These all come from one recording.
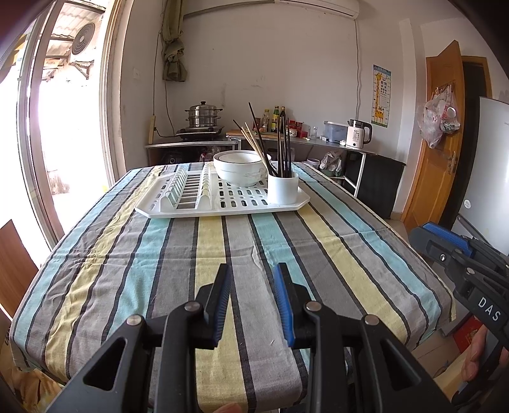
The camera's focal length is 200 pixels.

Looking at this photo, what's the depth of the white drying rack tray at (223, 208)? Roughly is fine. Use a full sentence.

The depth of the white drying rack tray at (223, 208) is 40 centimetres.

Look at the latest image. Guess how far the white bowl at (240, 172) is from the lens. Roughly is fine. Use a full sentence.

Relative to the camera, the white bowl at (240, 172) sits at a depth of 45 centimetres.

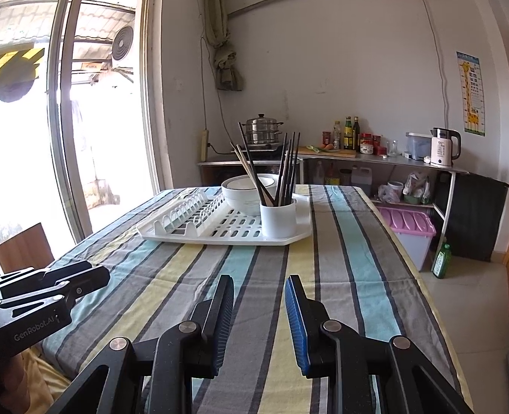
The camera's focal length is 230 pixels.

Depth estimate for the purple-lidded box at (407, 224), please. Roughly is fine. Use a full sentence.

Along the camera's viewing axis, the purple-lidded box at (407, 224) is 125 centimetres out.

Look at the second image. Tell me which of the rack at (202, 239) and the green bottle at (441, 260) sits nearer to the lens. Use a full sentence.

Comparing how far the rack at (202, 239) and the green bottle at (441, 260) are from the camera, the nearer is the rack.

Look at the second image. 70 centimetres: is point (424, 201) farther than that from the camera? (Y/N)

Y.

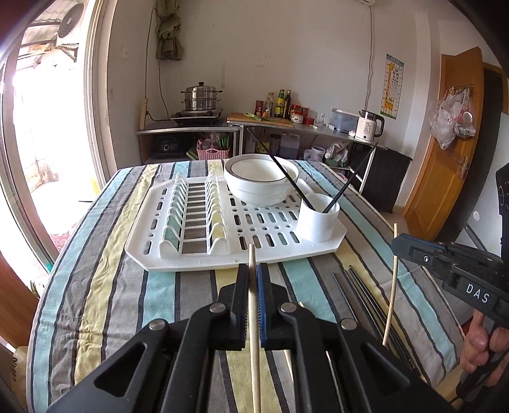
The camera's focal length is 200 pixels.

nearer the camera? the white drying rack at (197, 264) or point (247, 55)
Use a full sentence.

The white drying rack at (197, 264) and point (247, 55) differ in depth, and the closer of them is the white drying rack at (197, 264).

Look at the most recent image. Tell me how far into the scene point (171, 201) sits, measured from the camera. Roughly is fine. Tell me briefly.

Measured from the camera, point (171, 201) is 38 centimetres away.

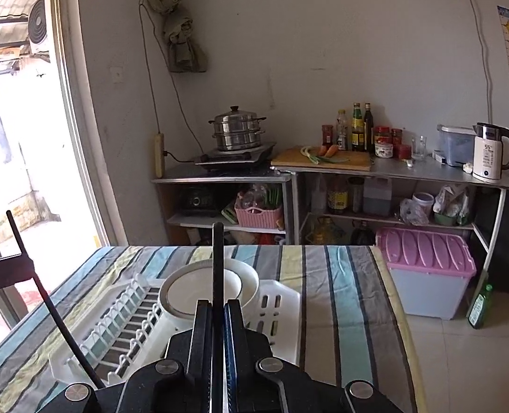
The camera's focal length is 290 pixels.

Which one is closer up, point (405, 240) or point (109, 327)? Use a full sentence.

Between point (405, 240) and point (109, 327), the one more in the foreground is point (109, 327).

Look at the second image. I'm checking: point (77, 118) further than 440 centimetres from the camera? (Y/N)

N.

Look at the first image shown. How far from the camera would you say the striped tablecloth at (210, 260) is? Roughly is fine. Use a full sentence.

Measured from the camera, the striped tablecloth at (210, 260) is 27 centimetres away.

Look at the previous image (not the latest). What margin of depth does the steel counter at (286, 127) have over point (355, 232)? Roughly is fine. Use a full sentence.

How much farther the steel counter at (286, 127) is than point (355, 232) from the camera: 76 centimetres.

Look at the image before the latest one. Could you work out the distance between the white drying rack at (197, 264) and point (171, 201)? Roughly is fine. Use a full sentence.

From the white drying rack at (197, 264) to point (171, 201) it is 17 centimetres.

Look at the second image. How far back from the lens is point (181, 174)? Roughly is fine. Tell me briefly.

The camera is separated from point (181, 174) by 151 centimetres.

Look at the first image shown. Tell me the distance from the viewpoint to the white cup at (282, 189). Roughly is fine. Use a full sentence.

Measured from the camera, the white cup at (282, 189) is 40 centimetres away.

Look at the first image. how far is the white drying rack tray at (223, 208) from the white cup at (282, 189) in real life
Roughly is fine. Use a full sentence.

Taking depth into account, the white cup at (282, 189) and the white drying rack tray at (223, 208) are 13 centimetres apart.

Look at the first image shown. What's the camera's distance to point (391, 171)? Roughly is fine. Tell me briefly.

The camera is separated from point (391, 171) by 159 centimetres.

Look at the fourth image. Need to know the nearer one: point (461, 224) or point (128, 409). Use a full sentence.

For point (461, 224) versus point (128, 409), closer to the camera is point (128, 409).

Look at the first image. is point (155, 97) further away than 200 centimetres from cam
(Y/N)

N.

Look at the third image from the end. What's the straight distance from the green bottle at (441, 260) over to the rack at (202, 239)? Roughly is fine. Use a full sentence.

The direct distance between the green bottle at (441, 260) and the rack at (202, 239) works out to 150 centimetres.

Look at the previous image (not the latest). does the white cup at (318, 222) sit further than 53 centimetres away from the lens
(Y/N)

N.

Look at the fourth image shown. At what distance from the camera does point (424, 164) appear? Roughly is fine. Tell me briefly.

The distance from the camera to point (424, 164) is 118 centimetres.

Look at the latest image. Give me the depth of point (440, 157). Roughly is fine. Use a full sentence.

Relative to the camera, point (440, 157) sits at a depth of 123 centimetres.

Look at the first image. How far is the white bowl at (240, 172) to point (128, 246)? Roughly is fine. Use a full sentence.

The real-world distance between the white bowl at (240, 172) and point (128, 246) is approximately 30 centimetres.

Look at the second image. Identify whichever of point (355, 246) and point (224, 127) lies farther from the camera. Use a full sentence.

Checking point (355, 246) against point (224, 127), the farther from the camera turns out to be point (224, 127).

